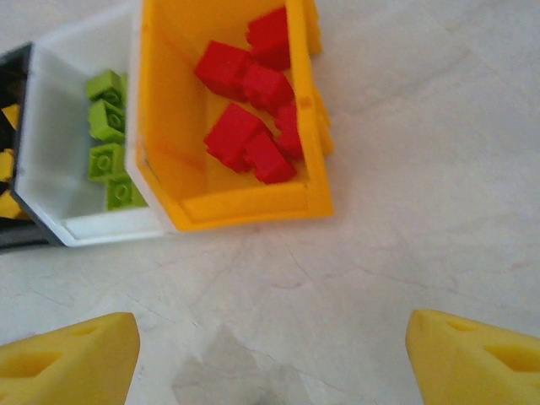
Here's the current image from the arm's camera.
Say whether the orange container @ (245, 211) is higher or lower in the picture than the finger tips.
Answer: higher
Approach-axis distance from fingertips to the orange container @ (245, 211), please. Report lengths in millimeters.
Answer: around 133 millimeters
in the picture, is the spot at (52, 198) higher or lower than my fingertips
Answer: higher
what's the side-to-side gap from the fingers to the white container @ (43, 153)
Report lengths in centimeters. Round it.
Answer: left 19 centimeters
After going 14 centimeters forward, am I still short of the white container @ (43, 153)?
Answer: yes
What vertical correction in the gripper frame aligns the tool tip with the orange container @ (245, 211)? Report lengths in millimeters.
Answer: down 32 millimeters
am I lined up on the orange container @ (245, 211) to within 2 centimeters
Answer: no
